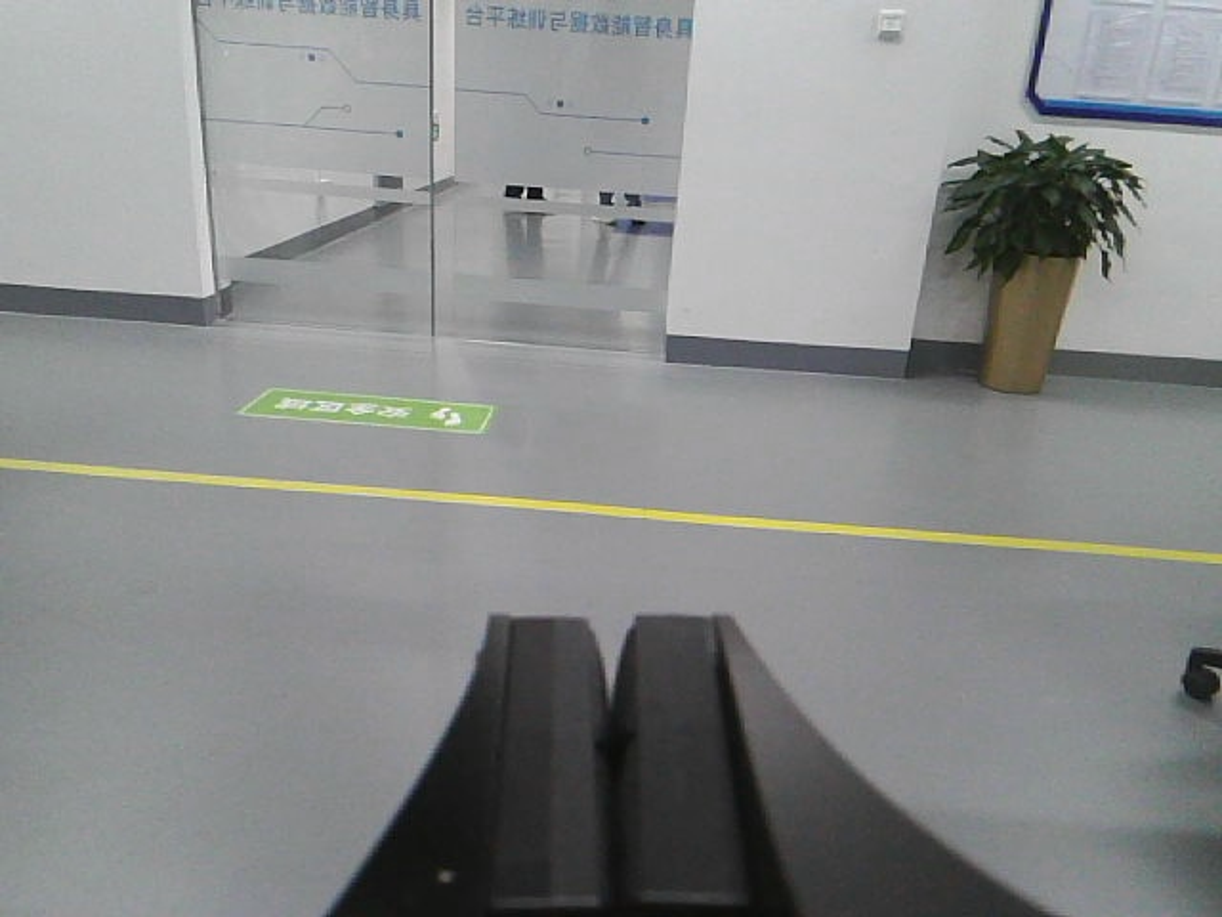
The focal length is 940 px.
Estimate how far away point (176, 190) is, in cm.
351.6
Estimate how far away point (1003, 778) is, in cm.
148.1
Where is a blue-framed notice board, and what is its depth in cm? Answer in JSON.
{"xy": [1127, 58], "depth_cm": 336.0}
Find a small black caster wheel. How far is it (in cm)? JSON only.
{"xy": [1200, 679], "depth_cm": 171.5}
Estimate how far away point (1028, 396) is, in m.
3.378
